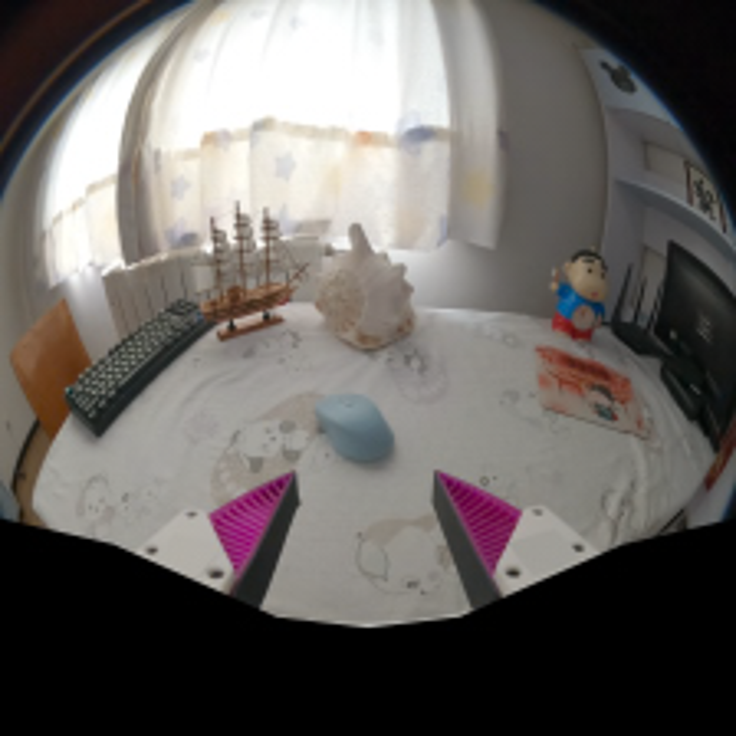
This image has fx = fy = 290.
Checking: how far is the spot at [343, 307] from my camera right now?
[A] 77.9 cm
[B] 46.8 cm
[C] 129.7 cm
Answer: B
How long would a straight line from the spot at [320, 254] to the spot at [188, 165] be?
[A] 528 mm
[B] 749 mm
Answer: A
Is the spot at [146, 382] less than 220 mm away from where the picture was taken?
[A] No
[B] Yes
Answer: A
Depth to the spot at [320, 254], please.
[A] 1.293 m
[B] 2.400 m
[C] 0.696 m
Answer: C
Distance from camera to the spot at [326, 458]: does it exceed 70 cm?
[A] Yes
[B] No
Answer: B
